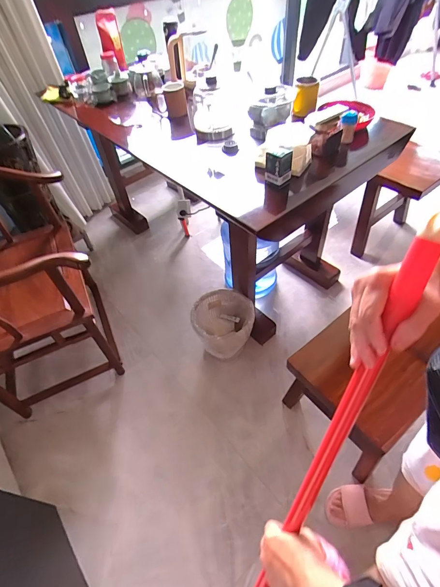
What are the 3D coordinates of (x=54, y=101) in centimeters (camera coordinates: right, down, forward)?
(-62.9, -73.0, 122.0)

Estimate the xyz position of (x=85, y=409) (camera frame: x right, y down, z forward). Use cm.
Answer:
(-53.7, 46.4, 128.7)

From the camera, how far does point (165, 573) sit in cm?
96.3

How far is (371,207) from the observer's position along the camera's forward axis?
60.66 inches

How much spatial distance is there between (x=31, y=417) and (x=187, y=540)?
0.745 meters

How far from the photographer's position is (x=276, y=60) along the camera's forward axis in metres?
2.142

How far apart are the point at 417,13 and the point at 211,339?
2.385m

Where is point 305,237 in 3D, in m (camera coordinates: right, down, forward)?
(0.360, -0.236, 1.347)

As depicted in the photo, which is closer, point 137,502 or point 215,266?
point 137,502

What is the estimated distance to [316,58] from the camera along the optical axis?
2.168 meters

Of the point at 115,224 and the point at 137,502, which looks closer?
the point at 137,502

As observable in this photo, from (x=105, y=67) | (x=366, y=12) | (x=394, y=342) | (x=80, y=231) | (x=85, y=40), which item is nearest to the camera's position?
(x=394, y=342)

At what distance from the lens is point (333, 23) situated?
204.6cm

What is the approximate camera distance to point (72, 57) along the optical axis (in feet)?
4.648

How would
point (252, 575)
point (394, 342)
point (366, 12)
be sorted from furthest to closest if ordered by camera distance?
point (366, 12) → point (252, 575) → point (394, 342)

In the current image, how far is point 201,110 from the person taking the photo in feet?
3.310

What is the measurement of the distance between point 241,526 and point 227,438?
0.874ft

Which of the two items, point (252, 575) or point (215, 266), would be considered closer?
point (252, 575)

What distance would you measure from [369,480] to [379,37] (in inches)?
99.30

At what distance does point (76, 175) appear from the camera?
1.649 m

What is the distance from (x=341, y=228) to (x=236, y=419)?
1282 millimetres

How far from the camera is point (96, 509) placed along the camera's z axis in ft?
3.715

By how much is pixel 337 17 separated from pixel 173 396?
248.7 centimetres
